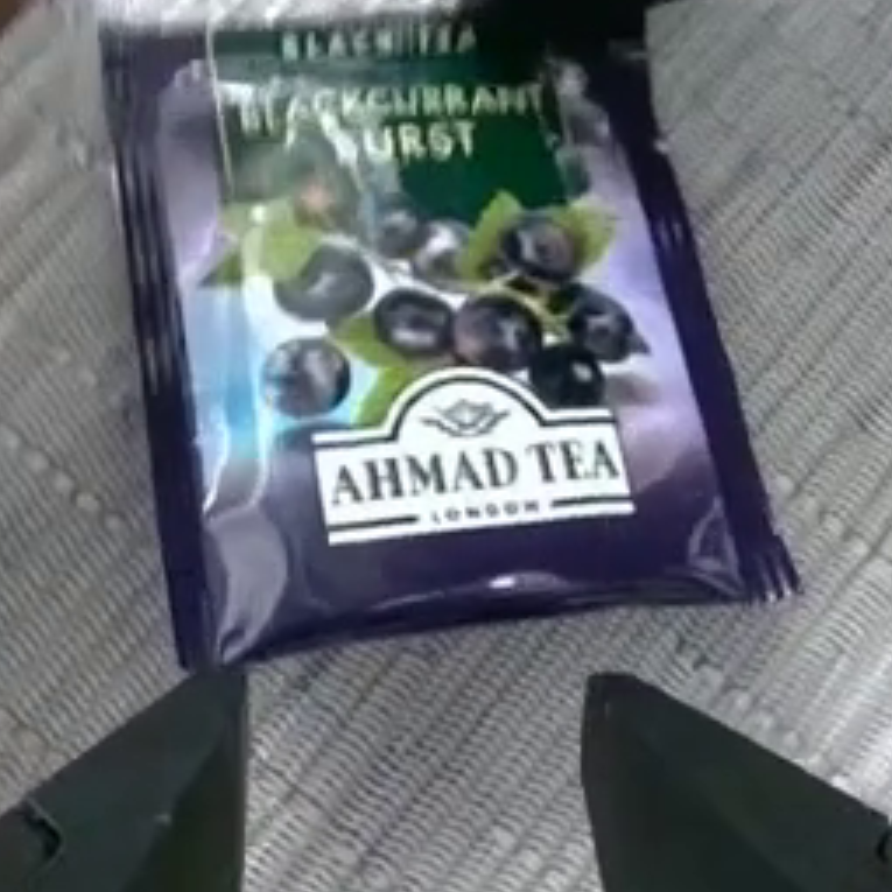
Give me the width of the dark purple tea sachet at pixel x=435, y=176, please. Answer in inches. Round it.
About 3 in
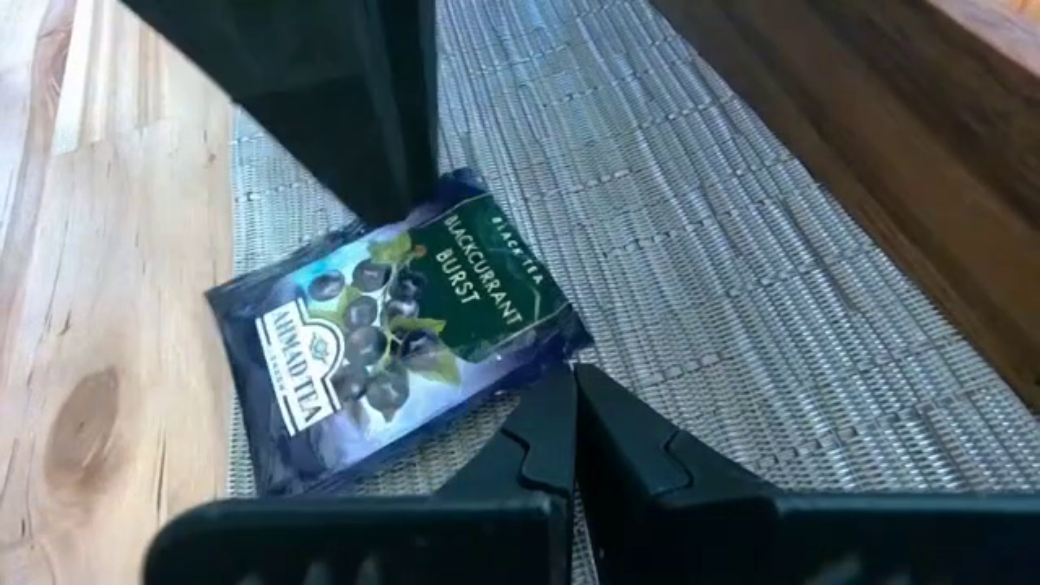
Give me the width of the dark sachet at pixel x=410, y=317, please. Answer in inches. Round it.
About 3 in
